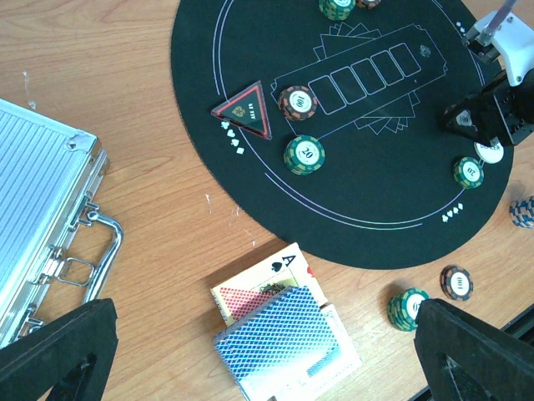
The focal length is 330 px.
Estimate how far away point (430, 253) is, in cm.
38.5
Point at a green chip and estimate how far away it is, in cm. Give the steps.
Position in the image: (304, 154)
Endpoints: (287, 166), (321, 144)
Size in the image = sqrt((321 - 287)^2 + (166 - 144)^2) = 40 px
Physical size ≈ 4.4 cm
Depth = focal length * physical size / size in the image = 330 * 4.4 / 40 = 36.3 cm
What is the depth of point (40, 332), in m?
0.070
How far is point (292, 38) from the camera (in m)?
0.403
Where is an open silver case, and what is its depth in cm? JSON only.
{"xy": [42, 209], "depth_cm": 22.9}
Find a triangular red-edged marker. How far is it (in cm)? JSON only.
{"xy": [244, 110], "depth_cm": 35.7}
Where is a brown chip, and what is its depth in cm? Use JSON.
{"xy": [297, 102], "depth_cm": 36.7}
